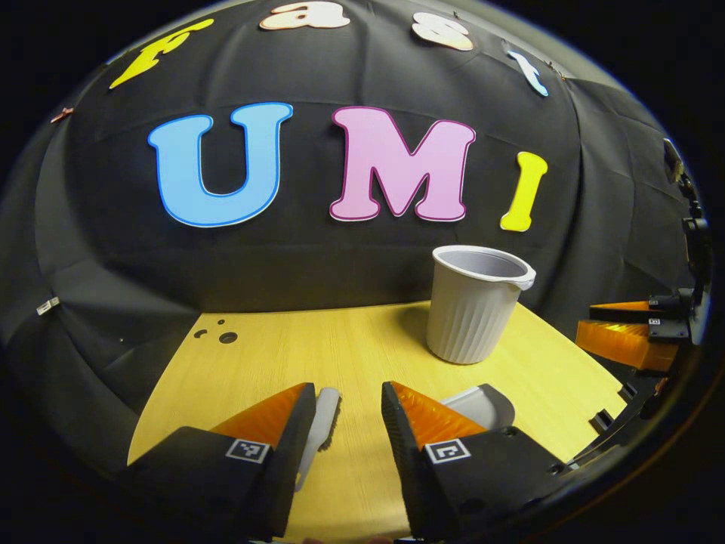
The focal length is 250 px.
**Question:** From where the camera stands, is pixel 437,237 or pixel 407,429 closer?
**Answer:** pixel 407,429

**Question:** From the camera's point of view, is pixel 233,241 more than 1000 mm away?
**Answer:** no

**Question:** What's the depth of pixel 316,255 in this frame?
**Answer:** 549 mm

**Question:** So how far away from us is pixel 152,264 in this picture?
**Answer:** 430 mm

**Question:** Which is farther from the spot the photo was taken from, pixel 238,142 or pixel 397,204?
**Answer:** pixel 397,204

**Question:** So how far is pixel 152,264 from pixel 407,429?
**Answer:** 649 mm

